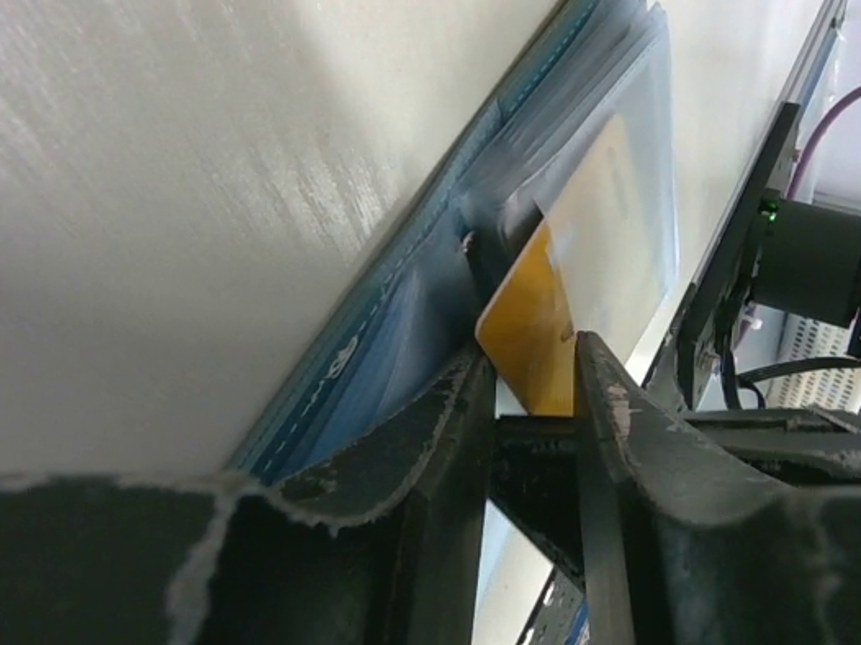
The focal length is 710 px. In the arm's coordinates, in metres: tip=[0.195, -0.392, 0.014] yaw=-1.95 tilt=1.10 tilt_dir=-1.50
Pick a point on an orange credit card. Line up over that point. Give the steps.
Orange credit card: at (532, 321)
Going straight down, the gripper lands at: (527, 342)
Error right in the picture ≈ -0.003 m
Error up in the picture ≈ 0.008 m
Picture right, in the arm's axes = (cos(yaw), sin(yaw)) = (cos(-1.95), sin(-1.95)) = (-0.370, -0.929)
Picture up, in the arm's axes = (-sin(yaw), cos(yaw)) = (0.929, -0.370)
Move = error right * picture right + error up * picture up = -0.003 * (-0.370, -0.929) + 0.008 * (0.929, -0.370) = (0.009, 0.000) m
Target = tip + move = (0.195, -0.392) + (0.009, 0.000) = (0.204, -0.392) m
Length of the move = sqrt(0.009^2 + 0.000^2) = 0.009 m
Lined up already (within 0.02 m)? 0.009 < 0.02, so yes
